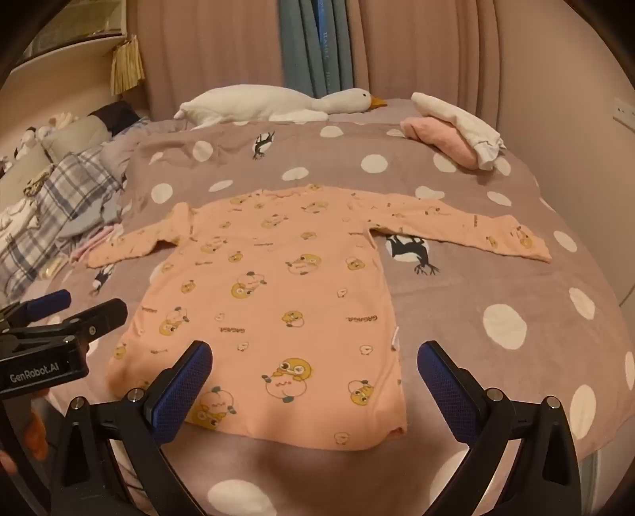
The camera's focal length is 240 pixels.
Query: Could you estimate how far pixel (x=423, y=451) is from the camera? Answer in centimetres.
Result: 14.8 cm
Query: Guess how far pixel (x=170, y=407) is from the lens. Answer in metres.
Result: 0.061 m
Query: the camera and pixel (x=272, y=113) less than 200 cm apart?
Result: yes
